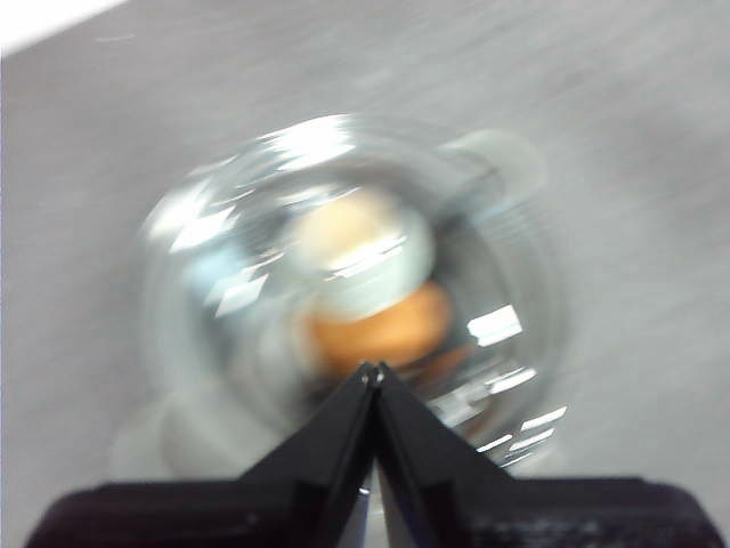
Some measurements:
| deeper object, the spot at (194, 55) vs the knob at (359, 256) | The spot at (194, 55). |
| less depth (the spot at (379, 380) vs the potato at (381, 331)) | The spot at (379, 380). |
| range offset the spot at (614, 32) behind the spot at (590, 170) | 0.09 metres. |
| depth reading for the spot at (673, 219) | 0.48 metres. |
